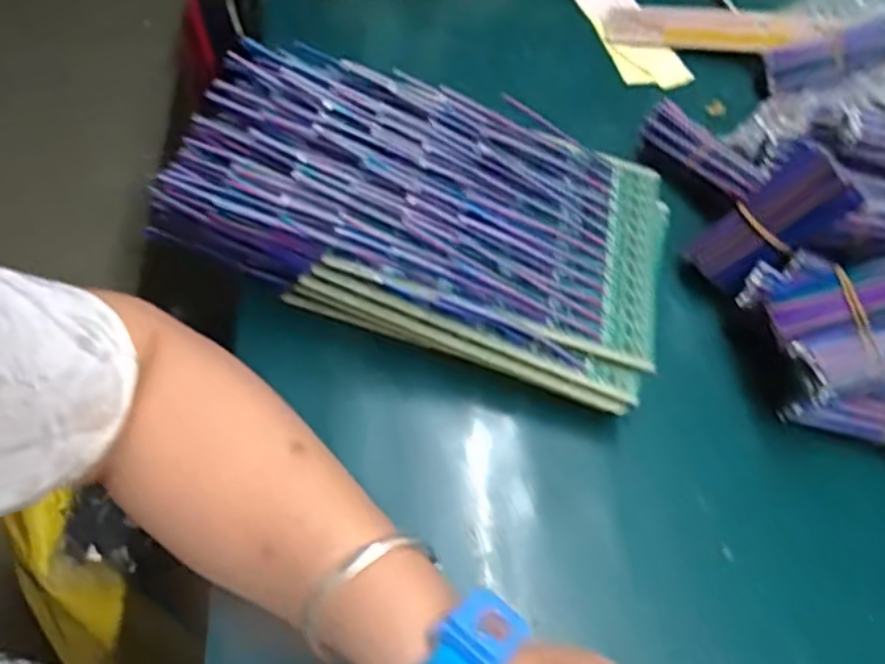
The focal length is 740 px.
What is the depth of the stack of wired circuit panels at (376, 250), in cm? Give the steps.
Endpoints: (158, 176), (655, 346)
Physical size ≈ 33.0 cm
Apparent size = √((655 - 158)² + (346 - 176)²) = 525 px
Distance = focal length × physical size / apparent size = 740 × 33.0 / 525 = 46.5 cm
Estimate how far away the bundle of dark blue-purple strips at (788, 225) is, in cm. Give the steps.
Endpoints: (709, 283), (840, 165)
Physical size ≈ 11.0 cm
Apparent size = √((840 - 709)² + (283 - 165)²) = 176 px
Distance = focal length × physical size / apparent size = 740 × 11.0 / 176 = 46.2 cm
